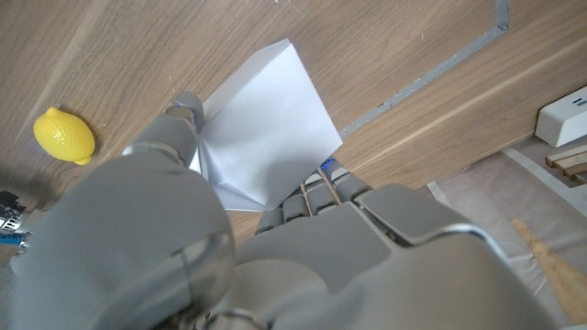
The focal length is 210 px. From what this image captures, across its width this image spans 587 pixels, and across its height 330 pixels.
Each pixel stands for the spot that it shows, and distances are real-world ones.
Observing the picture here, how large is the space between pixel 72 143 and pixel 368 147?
0.501 m

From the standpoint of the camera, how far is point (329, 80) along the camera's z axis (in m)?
0.327

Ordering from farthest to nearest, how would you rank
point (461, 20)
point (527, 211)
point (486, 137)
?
point (486, 137) > point (527, 211) > point (461, 20)

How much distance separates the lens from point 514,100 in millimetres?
374

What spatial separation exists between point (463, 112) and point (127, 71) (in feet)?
1.860

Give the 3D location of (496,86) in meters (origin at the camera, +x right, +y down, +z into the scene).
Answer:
(0.358, -0.132, 0.354)

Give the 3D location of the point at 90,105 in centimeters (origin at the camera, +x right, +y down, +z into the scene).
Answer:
(-31.6, -9.3, 32.7)

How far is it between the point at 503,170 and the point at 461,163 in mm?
68

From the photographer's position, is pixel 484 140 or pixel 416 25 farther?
pixel 484 140

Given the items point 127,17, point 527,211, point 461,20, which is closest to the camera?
point 127,17

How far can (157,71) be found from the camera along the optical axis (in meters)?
0.303

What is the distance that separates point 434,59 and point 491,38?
7.8cm

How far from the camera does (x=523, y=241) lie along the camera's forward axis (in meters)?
0.350

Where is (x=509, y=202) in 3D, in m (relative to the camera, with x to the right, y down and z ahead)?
(0.418, 0.056, 0.389)

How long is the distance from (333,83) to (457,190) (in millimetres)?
371

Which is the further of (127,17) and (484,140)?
(484,140)

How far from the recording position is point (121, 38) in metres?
0.273

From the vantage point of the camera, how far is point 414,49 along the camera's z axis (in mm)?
307

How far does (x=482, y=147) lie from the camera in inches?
17.40

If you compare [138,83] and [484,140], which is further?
[484,140]

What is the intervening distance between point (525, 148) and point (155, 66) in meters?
0.699

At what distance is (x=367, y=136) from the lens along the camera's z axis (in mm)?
402

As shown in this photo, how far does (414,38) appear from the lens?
0.976 ft
